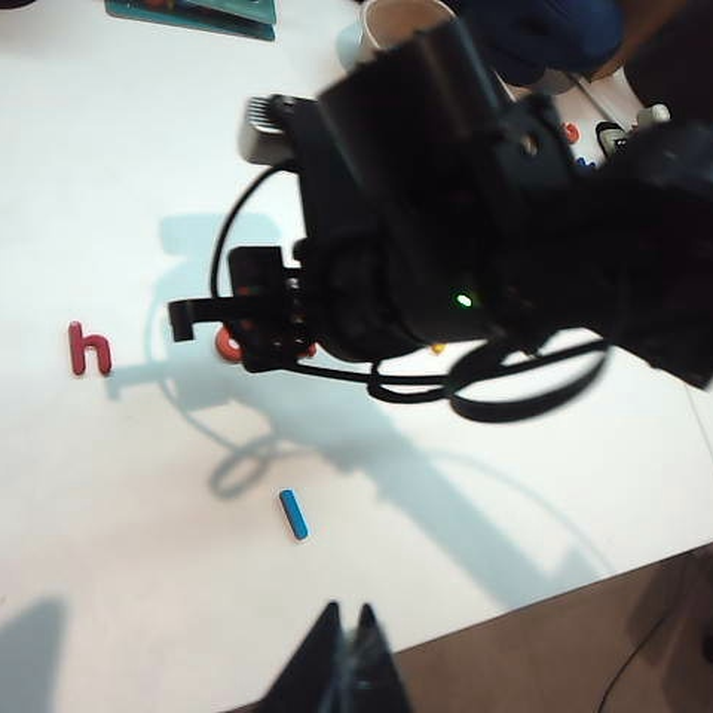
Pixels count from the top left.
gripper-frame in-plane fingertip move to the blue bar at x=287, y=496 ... 0.072 m to the left, 0.200 m down
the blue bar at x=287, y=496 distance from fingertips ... 0.336 m
